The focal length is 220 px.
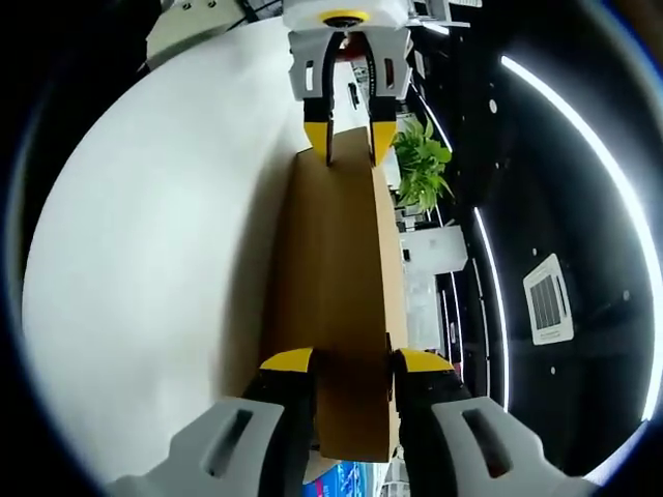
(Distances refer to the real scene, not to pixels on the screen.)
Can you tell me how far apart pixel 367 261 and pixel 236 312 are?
9.6 centimetres

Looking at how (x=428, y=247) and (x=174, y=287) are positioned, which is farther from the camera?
(x=428, y=247)

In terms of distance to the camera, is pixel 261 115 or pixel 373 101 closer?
pixel 373 101

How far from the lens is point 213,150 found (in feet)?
0.404

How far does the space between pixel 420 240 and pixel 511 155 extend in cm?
363.3

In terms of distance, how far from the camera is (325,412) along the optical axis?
99 mm

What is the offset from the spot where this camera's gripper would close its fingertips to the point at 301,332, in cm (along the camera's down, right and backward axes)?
(-0.4, -4.0, -0.3)

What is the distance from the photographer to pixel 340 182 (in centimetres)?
18.5

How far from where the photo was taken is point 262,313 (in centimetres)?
15.6

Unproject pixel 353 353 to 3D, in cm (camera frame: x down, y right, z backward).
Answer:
(5.6, 0.4, -11.2)

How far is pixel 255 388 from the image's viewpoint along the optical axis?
0.067 meters

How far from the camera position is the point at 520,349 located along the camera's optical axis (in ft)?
8.117

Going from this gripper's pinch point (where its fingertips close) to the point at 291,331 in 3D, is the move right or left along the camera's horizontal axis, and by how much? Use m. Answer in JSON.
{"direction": "left", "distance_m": 0.048}

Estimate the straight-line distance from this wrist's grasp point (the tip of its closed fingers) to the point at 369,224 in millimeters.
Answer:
79

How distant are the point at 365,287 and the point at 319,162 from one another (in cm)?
15.1

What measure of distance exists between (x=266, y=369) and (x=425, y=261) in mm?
6035

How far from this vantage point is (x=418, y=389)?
67 mm

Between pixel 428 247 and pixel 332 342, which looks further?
pixel 428 247

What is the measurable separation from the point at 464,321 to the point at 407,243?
2.706 m

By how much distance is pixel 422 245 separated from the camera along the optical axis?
5.752m

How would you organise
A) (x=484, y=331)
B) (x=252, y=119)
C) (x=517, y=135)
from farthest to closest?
1. (x=484, y=331)
2. (x=517, y=135)
3. (x=252, y=119)

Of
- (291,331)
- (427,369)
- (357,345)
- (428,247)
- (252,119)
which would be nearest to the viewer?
(427,369)

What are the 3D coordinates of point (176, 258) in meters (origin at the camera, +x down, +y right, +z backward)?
(0.003, -0.093, -0.093)

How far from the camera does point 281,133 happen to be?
21.9cm

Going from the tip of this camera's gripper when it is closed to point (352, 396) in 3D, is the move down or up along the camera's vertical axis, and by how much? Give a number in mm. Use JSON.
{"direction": "down", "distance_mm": 22}

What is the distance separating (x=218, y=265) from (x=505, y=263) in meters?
4.177

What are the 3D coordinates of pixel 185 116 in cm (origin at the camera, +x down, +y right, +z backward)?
(-9.1, -10.7, -9.4)
